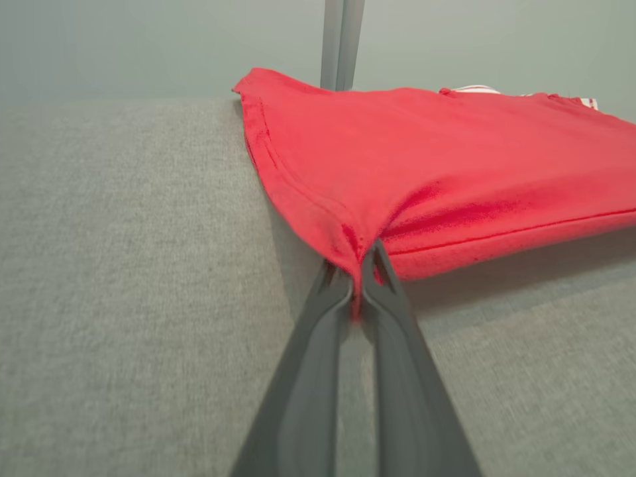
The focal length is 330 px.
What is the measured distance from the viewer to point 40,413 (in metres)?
0.12

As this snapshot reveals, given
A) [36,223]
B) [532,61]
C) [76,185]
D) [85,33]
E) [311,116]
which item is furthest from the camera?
[532,61]

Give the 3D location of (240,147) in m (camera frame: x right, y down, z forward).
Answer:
(-0.056, -0.067, 0.237)

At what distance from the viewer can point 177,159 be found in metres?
0.22

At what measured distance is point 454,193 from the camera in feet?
0.49

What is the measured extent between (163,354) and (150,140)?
0.17 meters

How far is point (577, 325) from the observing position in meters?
0.15

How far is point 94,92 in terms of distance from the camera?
21.86 inches

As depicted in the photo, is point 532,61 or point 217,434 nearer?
point 217,434

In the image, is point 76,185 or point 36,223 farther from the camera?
point 76,185

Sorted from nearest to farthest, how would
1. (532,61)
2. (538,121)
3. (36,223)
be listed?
1. (36,223)
2. (538,121)
3. (532,61)

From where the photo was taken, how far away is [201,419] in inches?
4.71

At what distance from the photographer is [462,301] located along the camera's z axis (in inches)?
6.13

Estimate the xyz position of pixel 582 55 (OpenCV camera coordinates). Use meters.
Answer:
(0.624, -0.433, 0.670)

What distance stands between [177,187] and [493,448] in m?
0.20

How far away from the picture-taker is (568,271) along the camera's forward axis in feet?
0.56

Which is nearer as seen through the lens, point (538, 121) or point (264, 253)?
point (264, 253)

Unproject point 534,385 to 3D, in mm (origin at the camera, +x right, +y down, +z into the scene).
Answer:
(93, 64, 131)

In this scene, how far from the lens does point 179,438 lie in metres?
0.12

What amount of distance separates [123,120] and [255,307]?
207 millimetres

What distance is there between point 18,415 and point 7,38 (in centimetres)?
62.2

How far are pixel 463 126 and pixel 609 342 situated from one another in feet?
0.55

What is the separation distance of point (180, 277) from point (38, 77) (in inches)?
23.54
